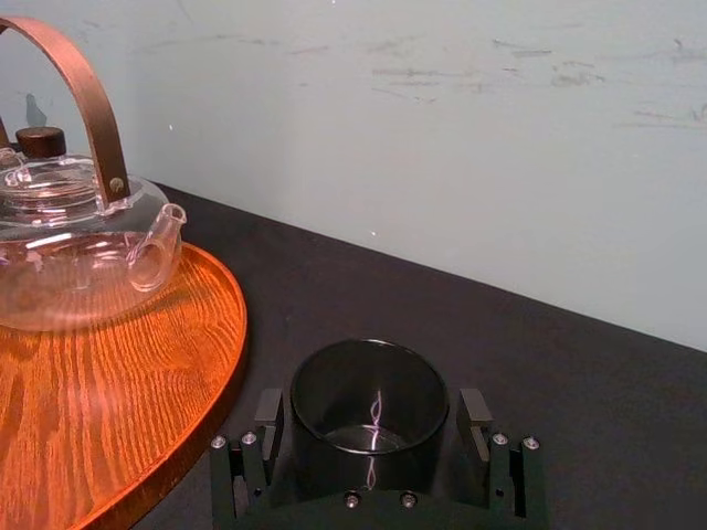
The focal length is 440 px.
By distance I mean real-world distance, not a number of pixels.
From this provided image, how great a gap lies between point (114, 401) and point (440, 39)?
334mm

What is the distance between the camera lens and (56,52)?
0.243 meters

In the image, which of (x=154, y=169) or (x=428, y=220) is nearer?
(x=428, y=220)

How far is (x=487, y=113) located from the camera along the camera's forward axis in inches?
13.13

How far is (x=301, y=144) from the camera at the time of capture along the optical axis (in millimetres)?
439

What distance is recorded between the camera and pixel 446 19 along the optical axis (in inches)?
12.66

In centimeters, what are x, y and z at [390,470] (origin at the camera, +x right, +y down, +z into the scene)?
(1.3, 7.5, 16.4)

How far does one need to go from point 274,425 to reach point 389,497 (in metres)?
0.056

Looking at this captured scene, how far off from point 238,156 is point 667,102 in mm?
399

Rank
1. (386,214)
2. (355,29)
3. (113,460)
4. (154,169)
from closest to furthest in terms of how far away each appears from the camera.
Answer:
(113,460) < (355,29) < (386,214) < (154,169)

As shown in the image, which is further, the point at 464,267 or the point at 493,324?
the point at 464,267

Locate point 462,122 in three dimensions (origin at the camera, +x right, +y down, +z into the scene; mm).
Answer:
(85, -120, 346)

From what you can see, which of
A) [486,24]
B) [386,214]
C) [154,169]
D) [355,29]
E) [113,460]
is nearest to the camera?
[113,460]

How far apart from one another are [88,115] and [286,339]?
0.602 ft

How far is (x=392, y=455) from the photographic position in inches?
6.36

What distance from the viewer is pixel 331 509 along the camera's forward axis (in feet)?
0.392

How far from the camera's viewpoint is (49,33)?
0.814 feet

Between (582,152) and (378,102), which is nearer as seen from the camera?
(582,152)

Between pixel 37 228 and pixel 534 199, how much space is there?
348mm

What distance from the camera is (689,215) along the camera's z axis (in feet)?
0.954

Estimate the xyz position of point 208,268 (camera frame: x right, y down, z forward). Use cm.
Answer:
(-12.7, -0.3, 37.5)

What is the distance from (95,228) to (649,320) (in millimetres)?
401

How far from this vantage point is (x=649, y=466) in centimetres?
22.5
